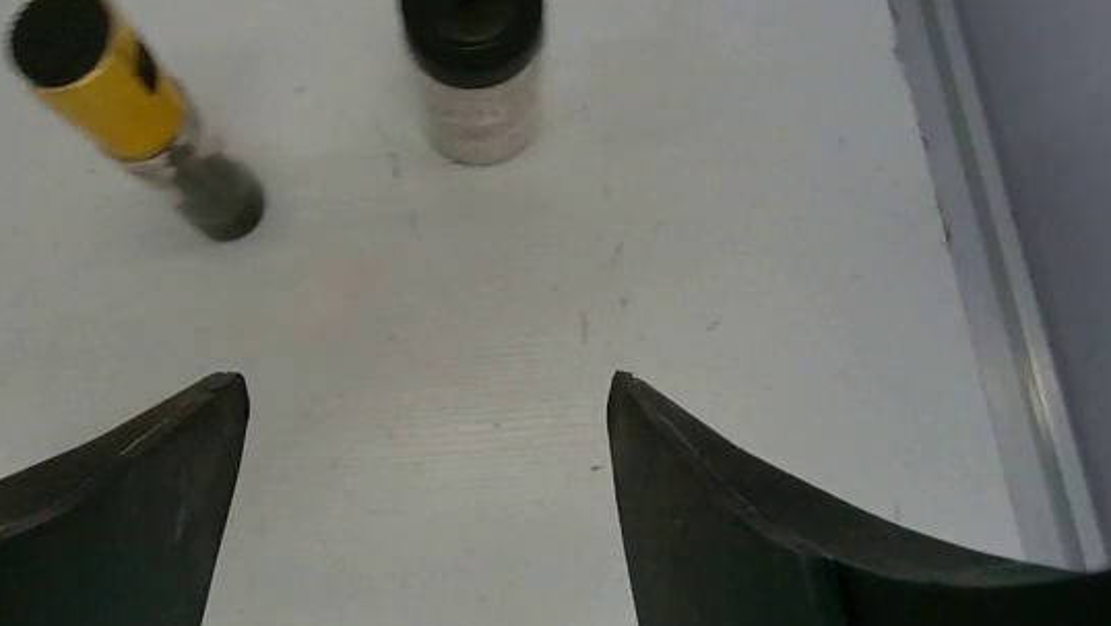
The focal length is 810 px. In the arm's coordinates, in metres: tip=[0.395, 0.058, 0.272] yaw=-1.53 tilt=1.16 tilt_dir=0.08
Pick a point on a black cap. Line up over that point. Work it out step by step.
Black cap: pixel (471, 48)
Going straight down, the gripper lands at: (490, 477)
Gap right in the image ≈ -0.001 m
Gap up in the image ≈ 0.164 m
Image right, in the arm's axes = (cos(yaw), sin(yaw)) = (cos(-1.53), sin(-1.53)) = (0.041, -0.999)
Image up, in the arm's axes = (-sin(yaw), cos(yaw)) = (0.999, 0.041)
Move = gap right × image right + gap up × image up = -0.001 × (0.041, -0.999) + 0.164 × (0.999, 0.041) = (0.164, 0.008) m
Goal = tip + move = (0.395, 0.058) + (0.164, 0.008) = (0.559, 0.066) m
Distance to move = √(0.164² + 0.008²) = 0.164 m
Lined up before moving (within 0.02 m)? 0.164 ≥ 0.02, so no
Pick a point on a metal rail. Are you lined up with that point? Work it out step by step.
Metal rail: pixel (965, 189)
Going straight down, the gripper lands at: (490, 477)
Gap right in the image ≈ 0.248 m
Gap up in the image ≈ 0.147 m
Image right, in the arm's axes = (cos(yaw), sin(yaw)) = (cos(-1.53), sin(-1.53)) = (0.041, -0.999)
Image up, in the arm's axes = (-sin(yaw), cos(yaw)) = (0.999, 0.041)
Move = gap right × image right + gap up × image up = 0.248 × (0.041, -0.999) + 0.147 × (0.999, 0.041) = (0.157, -0.242) m
Goal = tip + move = (0.395, 0.058) + (0.157, -0.242) = (0.552, -0.184) m
Distance to move = √(0.157² + (-0.242)²) = 0.288 m
Lined up (within 0.02 m)? 0.288 ≥ 0.02, so no
